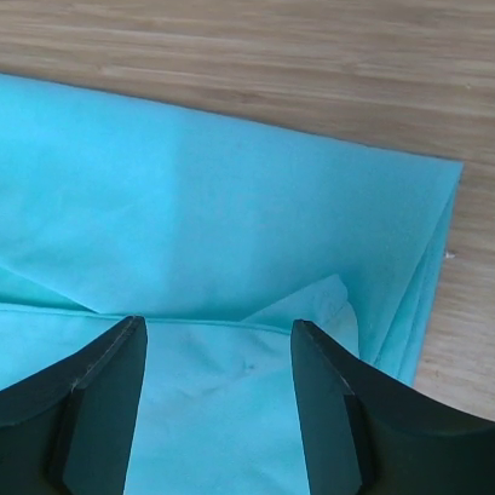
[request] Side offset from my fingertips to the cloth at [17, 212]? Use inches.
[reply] Left 4.5 in.
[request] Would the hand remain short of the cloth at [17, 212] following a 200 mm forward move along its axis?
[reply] No.
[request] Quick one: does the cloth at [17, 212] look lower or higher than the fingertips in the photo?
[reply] Higher.
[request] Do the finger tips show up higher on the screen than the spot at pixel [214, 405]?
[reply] Yes.
